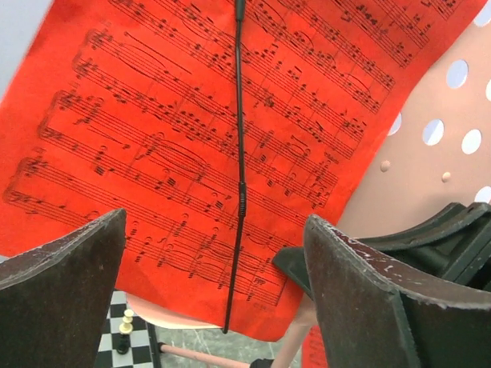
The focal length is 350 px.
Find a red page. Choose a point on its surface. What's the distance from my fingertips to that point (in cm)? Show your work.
Where the fingertips would meet: at (213, 218), depth: about 14.9 cm
Red page: at (110, 136), depth: about 18.5 cm
Forward = object depth - fingertip depth = 18.5 - 14.9 = 3.6 cm
Right of the fingertips: about -5.7 cm
Down from the fingertips: about -4.0 cm
Distance = sqrt(forward^2 + right^2 + down^2) = sqrt(3.6^2 + (-5.7)^2 + (-4.0)^2) = 7.8 cm
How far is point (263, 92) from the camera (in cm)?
20.5
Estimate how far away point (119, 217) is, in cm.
14.1
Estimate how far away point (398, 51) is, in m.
0.219
